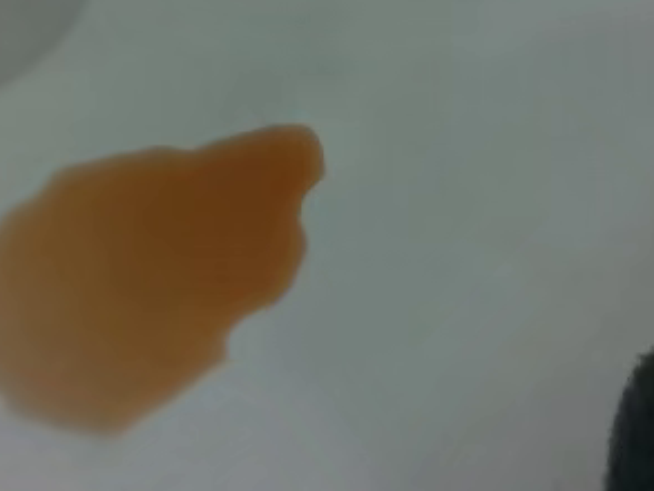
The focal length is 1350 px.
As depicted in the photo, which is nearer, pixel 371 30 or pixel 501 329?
pixel 501 329

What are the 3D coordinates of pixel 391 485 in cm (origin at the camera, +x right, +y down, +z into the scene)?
(1.1, 4.2, 24.0)

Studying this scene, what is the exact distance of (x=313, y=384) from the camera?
252 mm

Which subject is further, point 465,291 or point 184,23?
point 184,23

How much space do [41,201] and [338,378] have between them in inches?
3.10

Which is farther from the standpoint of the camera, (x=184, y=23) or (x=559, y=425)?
(x=184, y=23)

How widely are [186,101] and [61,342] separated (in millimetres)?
60

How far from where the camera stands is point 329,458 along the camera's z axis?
24.5cm

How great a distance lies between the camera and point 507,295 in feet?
0.832

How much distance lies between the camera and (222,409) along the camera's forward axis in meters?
0.253

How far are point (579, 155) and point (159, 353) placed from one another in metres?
0.091

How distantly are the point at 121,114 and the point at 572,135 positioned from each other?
97mm

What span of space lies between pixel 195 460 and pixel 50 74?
102 mm

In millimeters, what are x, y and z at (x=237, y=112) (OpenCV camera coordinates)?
(-19, -28, 287)

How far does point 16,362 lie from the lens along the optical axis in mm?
267

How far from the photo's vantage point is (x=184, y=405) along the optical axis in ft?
0.838

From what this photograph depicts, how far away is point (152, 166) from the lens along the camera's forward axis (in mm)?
284

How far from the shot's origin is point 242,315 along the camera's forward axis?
0.262 meters

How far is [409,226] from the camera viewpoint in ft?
0.870

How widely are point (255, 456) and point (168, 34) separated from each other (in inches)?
4.09

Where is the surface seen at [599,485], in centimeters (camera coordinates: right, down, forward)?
(4.6, 4.0, 23.2)
